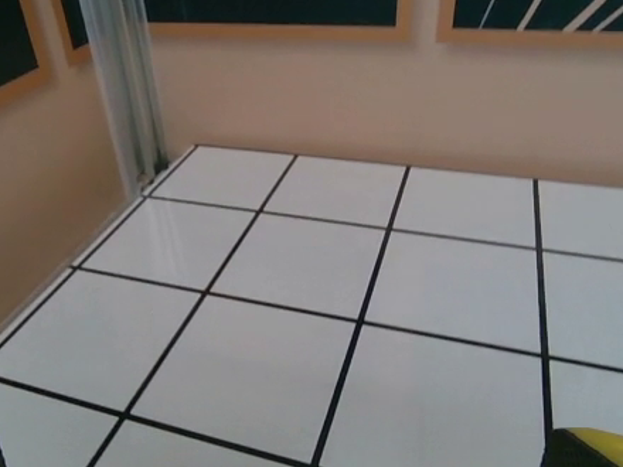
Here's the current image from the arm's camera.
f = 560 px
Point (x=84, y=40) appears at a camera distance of 45.3 centimeters.
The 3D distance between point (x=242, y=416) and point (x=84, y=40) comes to 34.5 centimeters.
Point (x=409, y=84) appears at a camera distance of 45.9 centimeters.
